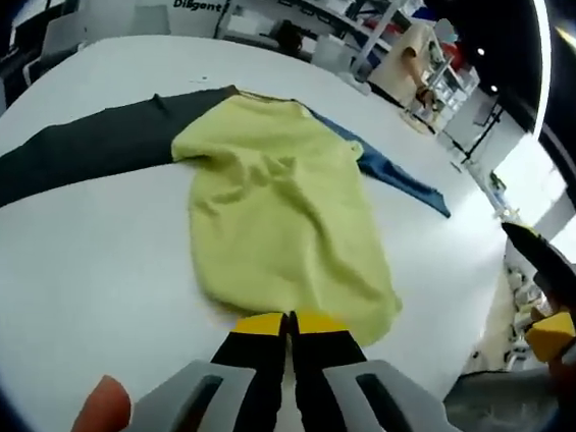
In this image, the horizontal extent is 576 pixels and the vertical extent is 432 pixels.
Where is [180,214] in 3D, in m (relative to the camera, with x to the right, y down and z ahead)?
(-0.084, -0.001, 0.157)

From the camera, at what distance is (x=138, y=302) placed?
0.10 meters

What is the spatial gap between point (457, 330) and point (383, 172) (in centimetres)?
28.3

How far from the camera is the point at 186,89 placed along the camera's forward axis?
28.0 cm

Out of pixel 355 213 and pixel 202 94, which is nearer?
pixel 355 213

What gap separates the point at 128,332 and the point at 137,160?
5.93 inches

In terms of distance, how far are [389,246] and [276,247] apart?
14.7cm

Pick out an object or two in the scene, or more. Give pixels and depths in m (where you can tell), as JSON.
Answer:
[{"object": "garment", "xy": [274, 215], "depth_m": 0.189}, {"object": "white table", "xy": [80, 266]}, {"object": "blue sleeve", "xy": [398, 175], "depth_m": 0.362}]

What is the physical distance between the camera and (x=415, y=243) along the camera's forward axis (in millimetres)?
267

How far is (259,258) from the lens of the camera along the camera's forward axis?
158mm

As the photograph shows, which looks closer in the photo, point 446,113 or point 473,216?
point 473,216

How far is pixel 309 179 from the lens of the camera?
0.21 meters

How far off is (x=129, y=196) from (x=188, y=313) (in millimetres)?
107

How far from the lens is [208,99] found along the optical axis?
0.27 meters

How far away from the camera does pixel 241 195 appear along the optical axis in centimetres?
18.7

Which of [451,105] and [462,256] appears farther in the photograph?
[451,105]

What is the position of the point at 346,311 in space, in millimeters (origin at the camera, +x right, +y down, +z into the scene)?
(46, 76, 157)

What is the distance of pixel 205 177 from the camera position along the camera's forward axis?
183 millimetres
